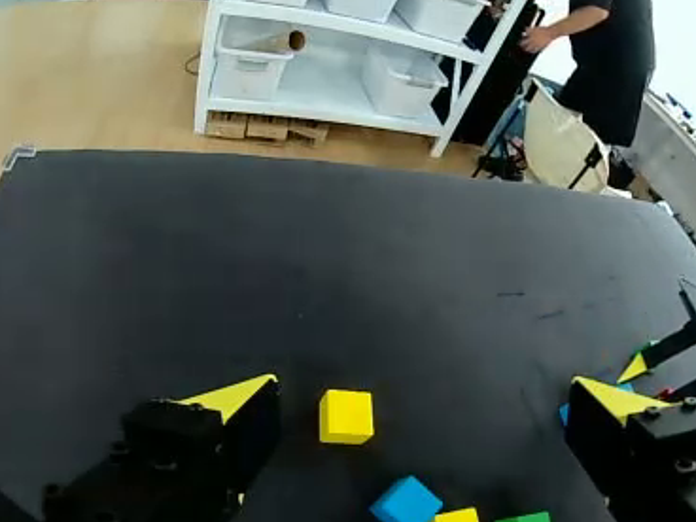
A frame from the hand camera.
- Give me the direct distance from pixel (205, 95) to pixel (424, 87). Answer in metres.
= 0.92
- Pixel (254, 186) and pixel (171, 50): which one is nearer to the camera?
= pixel (254, 186)
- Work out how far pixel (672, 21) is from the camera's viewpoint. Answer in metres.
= 1.80
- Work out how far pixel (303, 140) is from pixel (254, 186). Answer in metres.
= 1.38
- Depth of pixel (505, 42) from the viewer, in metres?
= 1.56
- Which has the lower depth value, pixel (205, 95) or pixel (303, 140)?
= pixel (205, 95)
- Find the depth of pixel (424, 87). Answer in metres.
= 1.58
